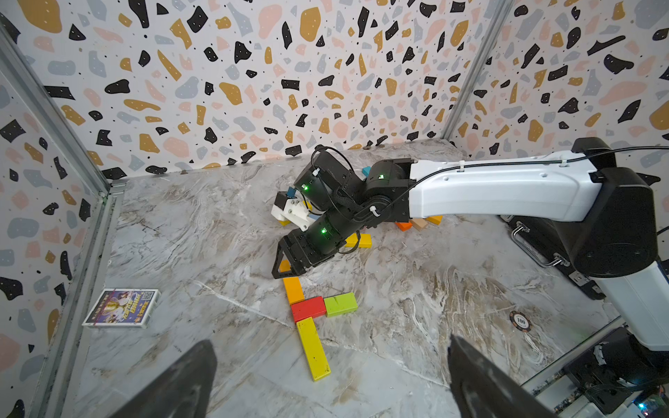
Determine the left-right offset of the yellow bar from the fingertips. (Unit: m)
left by 0.029 metres
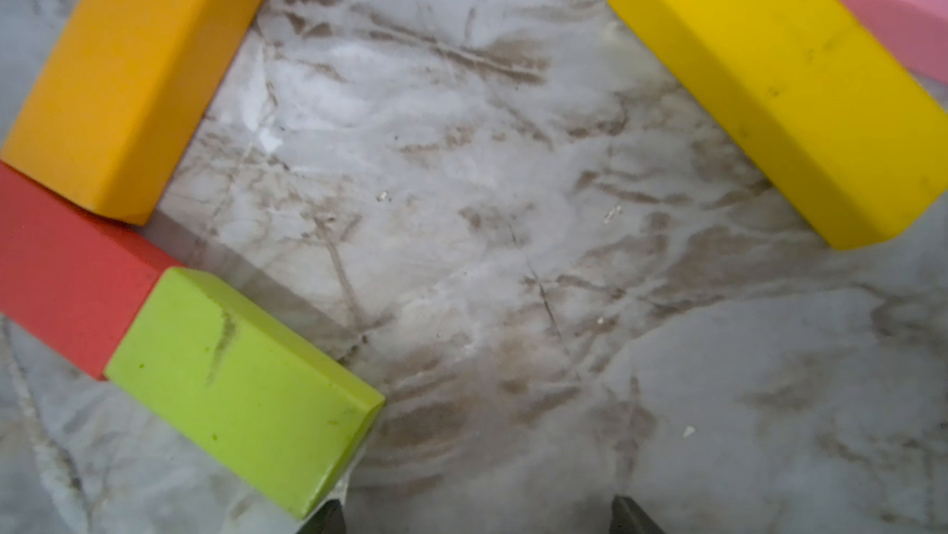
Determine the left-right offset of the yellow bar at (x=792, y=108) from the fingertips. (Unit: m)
right by 0.073 metres
